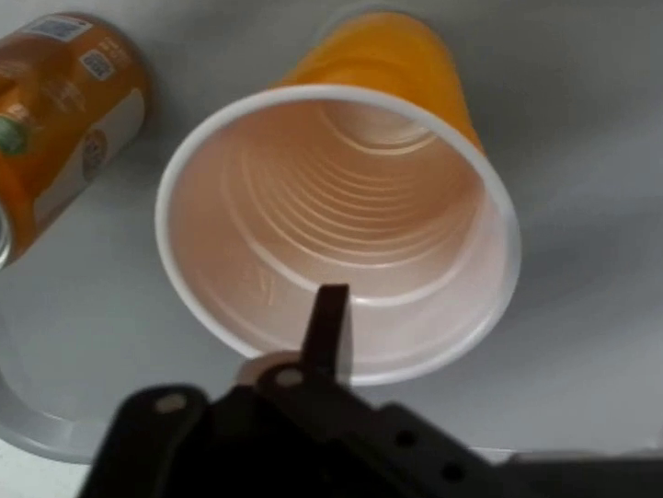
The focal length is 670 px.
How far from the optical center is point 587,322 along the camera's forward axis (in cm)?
32.1

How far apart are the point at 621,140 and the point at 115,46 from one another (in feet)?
0.669

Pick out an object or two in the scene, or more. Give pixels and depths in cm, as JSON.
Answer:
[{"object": "cup", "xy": [341, 198], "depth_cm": 24.5}]

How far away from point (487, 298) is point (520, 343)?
0.569 feet

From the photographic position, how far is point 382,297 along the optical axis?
0.215 meters

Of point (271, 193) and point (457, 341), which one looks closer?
point (457, 341)

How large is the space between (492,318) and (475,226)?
3.3 cm

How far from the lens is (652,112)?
0.255 meters

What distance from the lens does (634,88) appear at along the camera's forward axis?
0.250 metres

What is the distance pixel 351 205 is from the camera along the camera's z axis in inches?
9.62

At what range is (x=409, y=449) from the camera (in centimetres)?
8.8

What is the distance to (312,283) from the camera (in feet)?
0.716

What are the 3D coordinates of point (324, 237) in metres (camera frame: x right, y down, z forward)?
(-0.002, -0.004, 0.232)

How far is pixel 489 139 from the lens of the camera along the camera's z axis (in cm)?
27.4

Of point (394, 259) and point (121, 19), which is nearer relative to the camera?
point (394, 259)

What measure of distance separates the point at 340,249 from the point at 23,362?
0.255 metres

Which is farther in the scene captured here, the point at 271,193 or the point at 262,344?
the point at 271,193

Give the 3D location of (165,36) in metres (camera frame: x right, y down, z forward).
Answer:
(-0.065, -0.085, 0.274)
